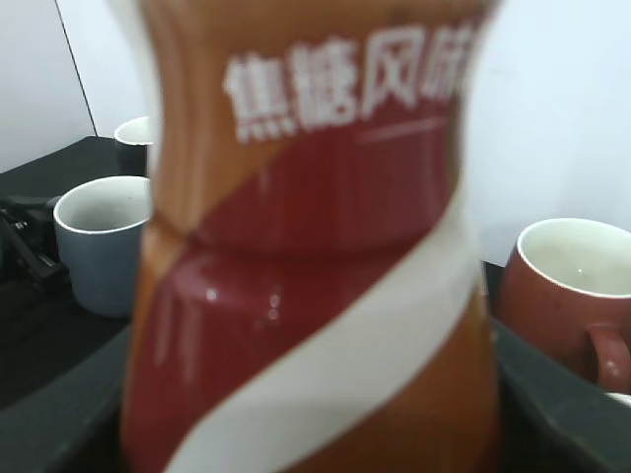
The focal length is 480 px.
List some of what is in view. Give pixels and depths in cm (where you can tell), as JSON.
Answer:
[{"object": "gray cup", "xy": [99, 236]}, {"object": "red-brown mug", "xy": [577, 296], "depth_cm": 25.5}]

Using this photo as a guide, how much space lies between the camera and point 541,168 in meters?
0.395

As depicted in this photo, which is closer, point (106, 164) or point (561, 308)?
point (561, 308)

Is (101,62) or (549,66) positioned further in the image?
(101,62)

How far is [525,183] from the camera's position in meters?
0.408

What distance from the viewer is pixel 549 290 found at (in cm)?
26.3

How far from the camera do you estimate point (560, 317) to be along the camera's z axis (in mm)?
264

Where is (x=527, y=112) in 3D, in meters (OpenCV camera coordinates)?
(0.164, -0.083, 0.380)

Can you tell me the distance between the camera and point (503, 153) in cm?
40.6

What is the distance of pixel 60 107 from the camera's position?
0.672 meters

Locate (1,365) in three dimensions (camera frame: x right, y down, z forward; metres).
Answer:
(-0.233, 0.108, 0.359)

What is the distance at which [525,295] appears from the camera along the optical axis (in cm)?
27.5

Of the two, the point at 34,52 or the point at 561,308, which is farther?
the point at 34,52

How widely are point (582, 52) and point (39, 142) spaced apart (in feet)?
2.123

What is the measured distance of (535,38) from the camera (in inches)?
13.86

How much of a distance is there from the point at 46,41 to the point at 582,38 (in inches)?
24.28

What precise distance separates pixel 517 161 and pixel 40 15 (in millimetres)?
595

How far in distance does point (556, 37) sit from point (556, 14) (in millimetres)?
16
